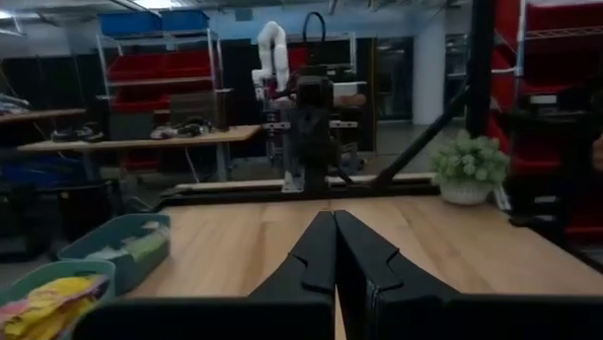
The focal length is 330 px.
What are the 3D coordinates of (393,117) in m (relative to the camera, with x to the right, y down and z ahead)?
(1.383, -0.791, 4.940)

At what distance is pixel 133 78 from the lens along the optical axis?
10.897ft

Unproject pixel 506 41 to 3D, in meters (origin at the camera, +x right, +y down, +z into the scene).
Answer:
(0.923, -0.580, 1.473)

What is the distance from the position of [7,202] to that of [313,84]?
8.630 feet

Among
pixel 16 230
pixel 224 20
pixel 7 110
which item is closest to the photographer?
pixel 16 230

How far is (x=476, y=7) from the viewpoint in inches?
26.07

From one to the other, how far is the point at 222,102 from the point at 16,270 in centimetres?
206.0

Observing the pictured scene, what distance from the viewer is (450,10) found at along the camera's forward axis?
4.704m

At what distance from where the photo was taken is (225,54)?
3533 mm

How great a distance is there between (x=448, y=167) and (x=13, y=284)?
2.219ft

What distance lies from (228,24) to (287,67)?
8.448ft

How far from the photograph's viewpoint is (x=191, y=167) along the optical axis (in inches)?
109.90

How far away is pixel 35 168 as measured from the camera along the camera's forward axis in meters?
2.723

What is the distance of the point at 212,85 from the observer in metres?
3.356

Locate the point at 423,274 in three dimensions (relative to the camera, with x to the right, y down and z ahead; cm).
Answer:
(2.4, 2.1, 6.4)

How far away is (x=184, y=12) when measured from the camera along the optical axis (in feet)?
10.903

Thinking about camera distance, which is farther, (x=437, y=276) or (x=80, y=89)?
(x=80, y=89)

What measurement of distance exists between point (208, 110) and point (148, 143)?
0.815m

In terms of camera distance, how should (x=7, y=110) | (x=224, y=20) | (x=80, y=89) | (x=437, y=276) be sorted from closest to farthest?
(x=437, y=276)
(x=7, y=110)
(x=80, y=89)
(x=224, y=20)

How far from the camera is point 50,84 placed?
12.012 feet

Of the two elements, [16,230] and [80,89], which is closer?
[16,230]

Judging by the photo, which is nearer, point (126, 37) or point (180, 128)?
point (180, 128)

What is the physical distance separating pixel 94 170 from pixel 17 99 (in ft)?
3.740
